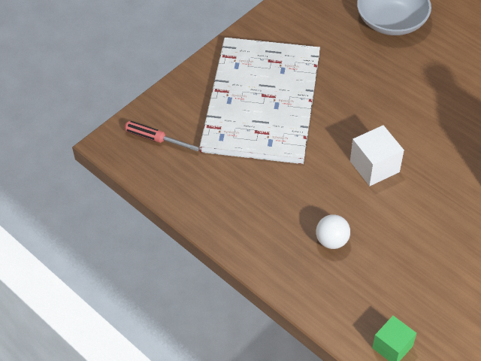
Quick one: depth of the surface at (87, 10)?
A. 547 cm B. 256 cm
=> B. 256 cm
Quick one: depth of the book @ (261, 101)?
A. 71 cm B. 40 cm C. 126 cm
=> C. 126 cm
Quick one: depth of the bowl @ (394, 15)?
A. 136 cm B. 276 cm
=> A. 136 cm
Quick one: depth of the ball @ (333, 232)?
A. 111 cm B. 69 cm
=> A. 111 cm
Quick one: depth of the cube @ (376, 155)?
A. 116 cm B. 187 cm
=> A. 116 cm
Quick one: depth of the surface at (251, 157)?
A. 122 cm B. 59 cm
=> A. 122 cm
